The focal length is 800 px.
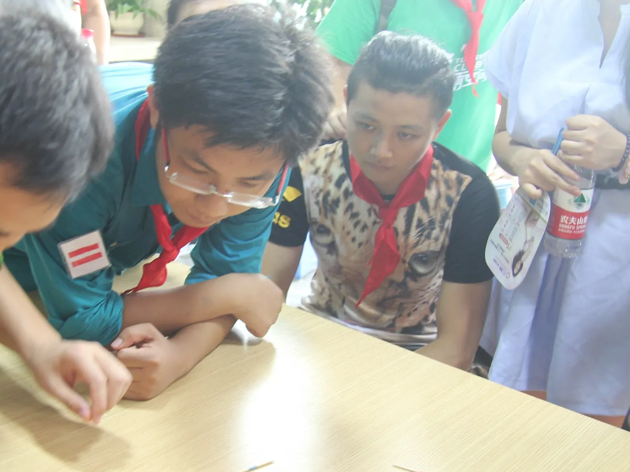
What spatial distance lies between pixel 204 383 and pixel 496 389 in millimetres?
495

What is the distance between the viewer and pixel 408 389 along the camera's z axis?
4.42 ft

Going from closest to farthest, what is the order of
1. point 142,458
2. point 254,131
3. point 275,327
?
point 142,458, point 254,131, point 275,327

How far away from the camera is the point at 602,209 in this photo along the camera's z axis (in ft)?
6.24

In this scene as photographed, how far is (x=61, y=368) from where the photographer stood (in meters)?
1.12

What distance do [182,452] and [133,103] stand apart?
2.34 feet

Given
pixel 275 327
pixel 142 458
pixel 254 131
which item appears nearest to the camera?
pixel 142 458

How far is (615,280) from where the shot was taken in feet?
6.25

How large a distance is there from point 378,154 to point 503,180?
1.19 m

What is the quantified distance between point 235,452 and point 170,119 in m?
0.56

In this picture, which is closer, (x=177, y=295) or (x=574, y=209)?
(x=177, y=295)

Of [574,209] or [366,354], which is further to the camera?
[574,209]

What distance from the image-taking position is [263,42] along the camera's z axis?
136cm

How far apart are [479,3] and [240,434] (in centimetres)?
168

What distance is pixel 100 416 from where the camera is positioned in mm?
1099

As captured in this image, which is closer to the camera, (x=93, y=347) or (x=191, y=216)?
(x=93, y=347)

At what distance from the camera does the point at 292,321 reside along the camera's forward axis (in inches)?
61.9

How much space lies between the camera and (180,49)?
136cm

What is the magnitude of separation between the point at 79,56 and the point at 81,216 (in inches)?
18.1

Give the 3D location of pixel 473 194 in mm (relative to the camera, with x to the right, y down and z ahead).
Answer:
(372, -95, 1988)

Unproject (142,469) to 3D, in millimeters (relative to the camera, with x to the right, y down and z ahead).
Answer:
(-230, 312, 1037)

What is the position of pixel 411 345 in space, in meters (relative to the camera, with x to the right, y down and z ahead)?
(0.24, 0.28, 2.04)

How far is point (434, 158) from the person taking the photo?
79.2 inches
